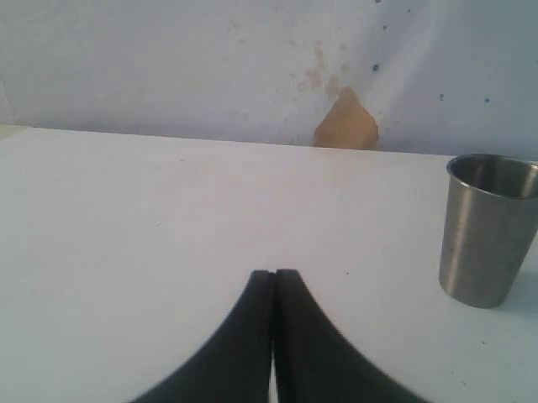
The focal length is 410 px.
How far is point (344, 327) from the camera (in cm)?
33.8
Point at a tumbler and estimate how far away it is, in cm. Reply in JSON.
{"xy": [487, 229], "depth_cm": 32.6}
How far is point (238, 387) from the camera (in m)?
0.06
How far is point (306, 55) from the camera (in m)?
0.66
